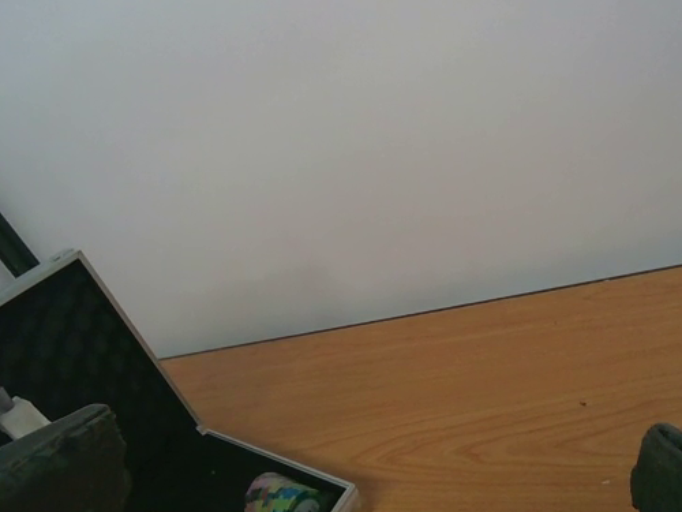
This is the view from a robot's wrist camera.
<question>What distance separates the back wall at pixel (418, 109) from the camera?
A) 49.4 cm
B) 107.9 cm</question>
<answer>A) 49.4 cm</answer>
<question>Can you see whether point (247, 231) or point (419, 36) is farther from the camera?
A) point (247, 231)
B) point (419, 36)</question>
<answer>A) point (247, 231)</answer>
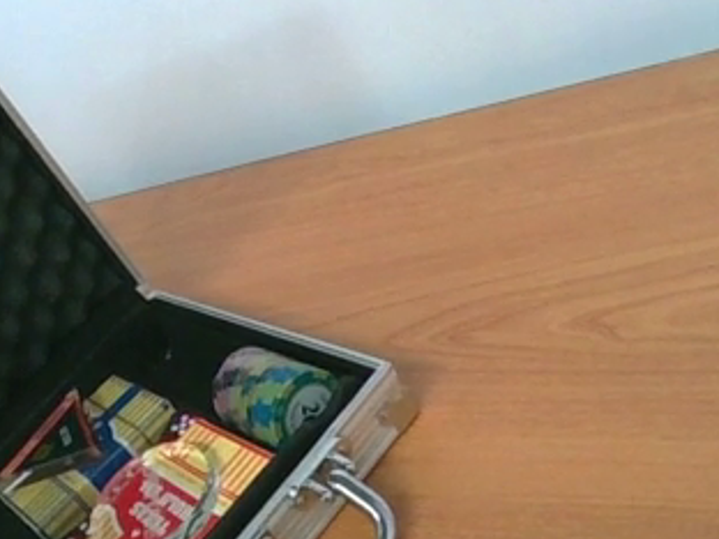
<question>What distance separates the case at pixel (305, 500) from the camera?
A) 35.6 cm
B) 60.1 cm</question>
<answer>A) 35.6 cm</answer>
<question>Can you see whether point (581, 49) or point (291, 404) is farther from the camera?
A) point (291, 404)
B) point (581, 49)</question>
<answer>B) point (581, 49)</answer>
